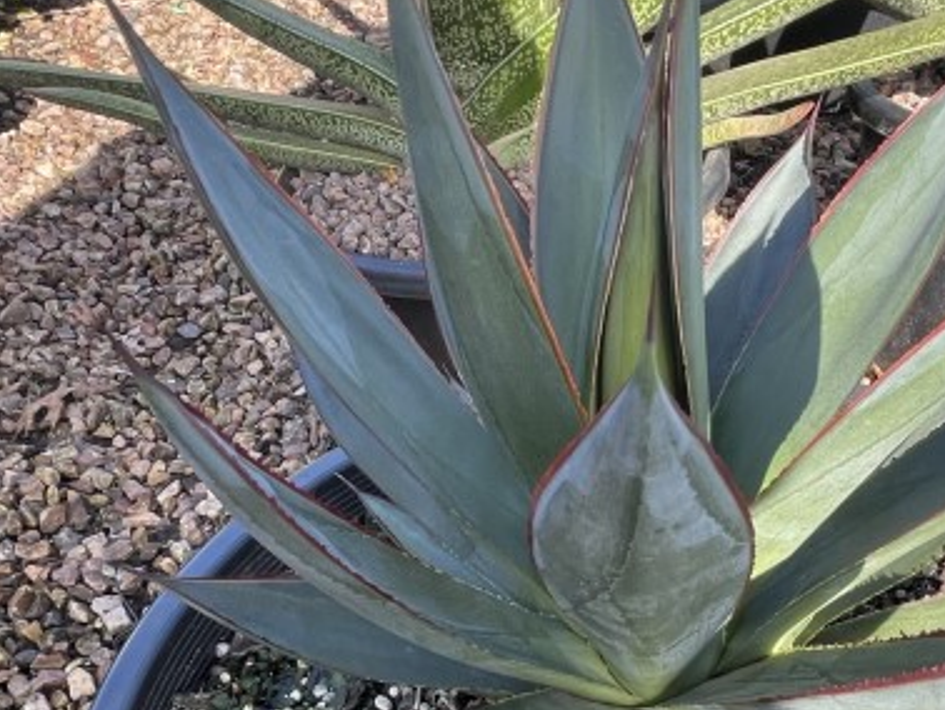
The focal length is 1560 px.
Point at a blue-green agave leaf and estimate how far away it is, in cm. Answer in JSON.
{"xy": [346, 333], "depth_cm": 67.1}
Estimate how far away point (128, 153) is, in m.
1.660
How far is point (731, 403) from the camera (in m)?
0.681
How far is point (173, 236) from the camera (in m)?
1.528
